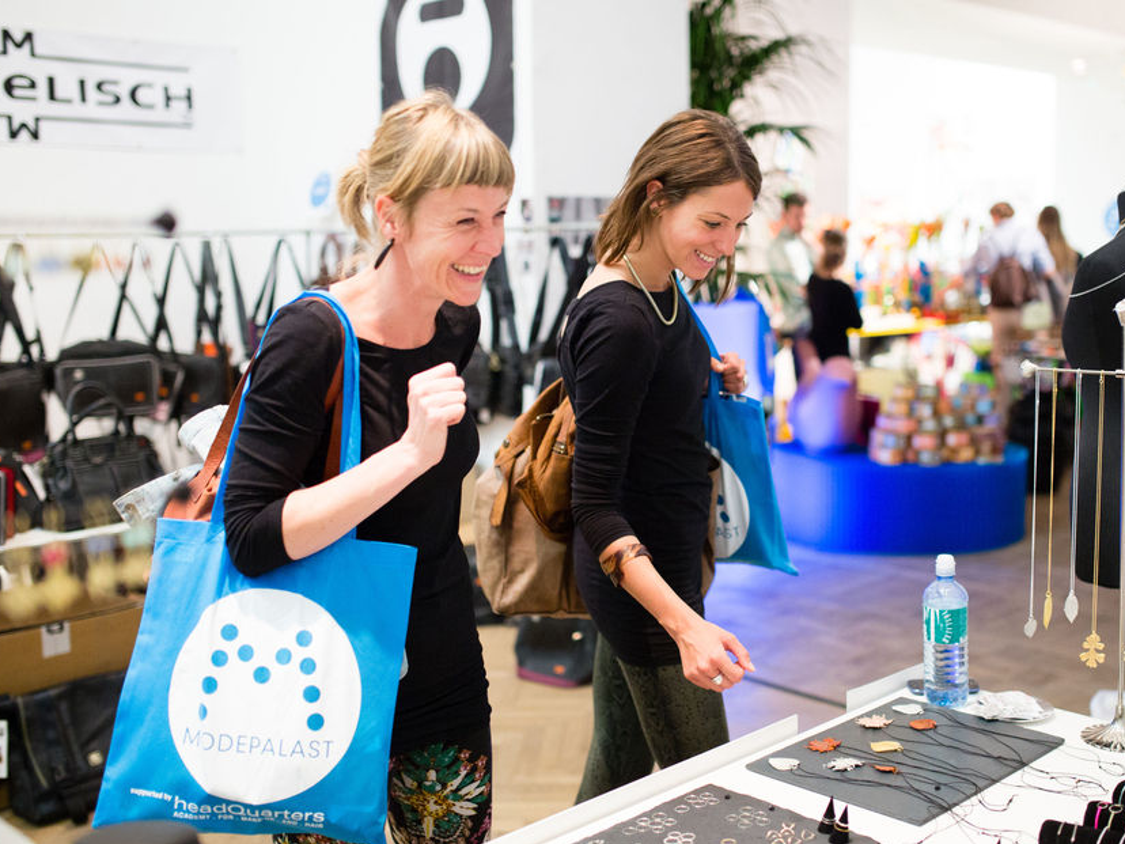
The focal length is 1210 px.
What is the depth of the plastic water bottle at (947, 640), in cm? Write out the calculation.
Endpoints: (945, 554), (947, 707)
Physical span ≈ 25.6 cm
Apparent span = √((947 − 945)² + (707 − 554)²) = 153 px
Depth = focal length × physical span ÷ apparent span = 1210 × 25.6 ÷ 153 = 202.5 cm
